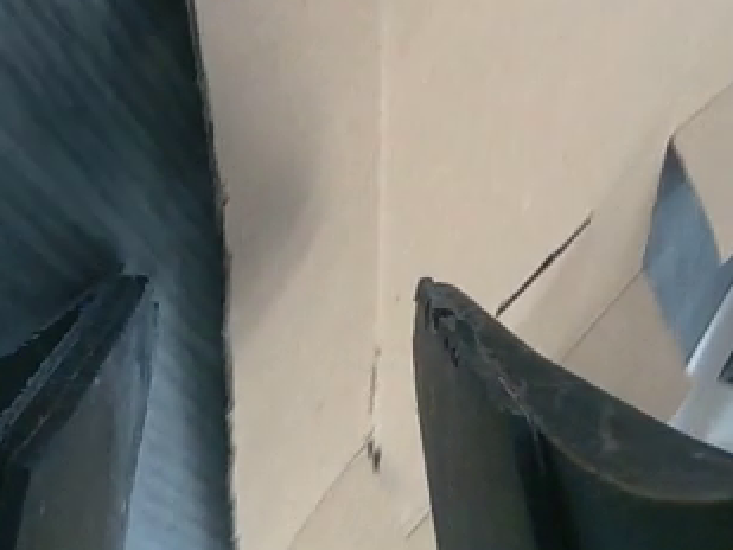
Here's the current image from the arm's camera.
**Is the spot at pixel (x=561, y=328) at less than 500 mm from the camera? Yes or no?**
yes

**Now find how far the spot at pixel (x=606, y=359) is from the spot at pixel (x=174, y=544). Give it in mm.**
245 mm

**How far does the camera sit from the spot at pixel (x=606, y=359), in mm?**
402 mm

